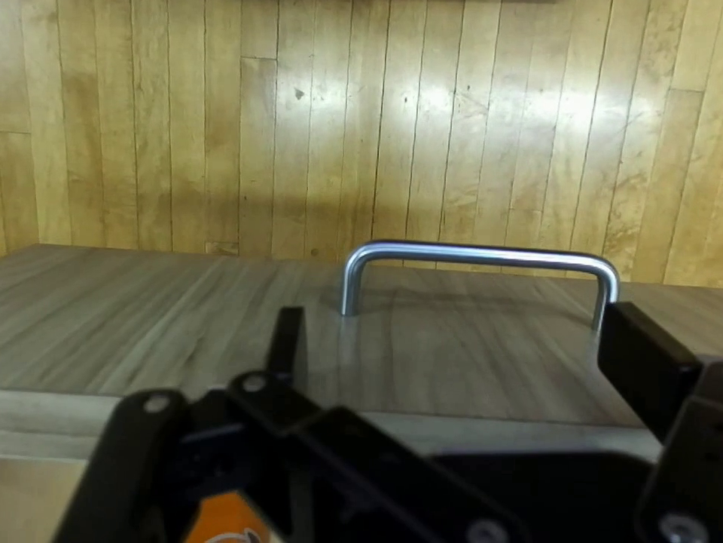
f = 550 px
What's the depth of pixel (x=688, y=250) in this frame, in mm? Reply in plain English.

It's about 946mm away.

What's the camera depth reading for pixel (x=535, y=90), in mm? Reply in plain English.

About 883mm.

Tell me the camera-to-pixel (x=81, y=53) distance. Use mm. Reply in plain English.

Roughly 860mm from the viewpoint.

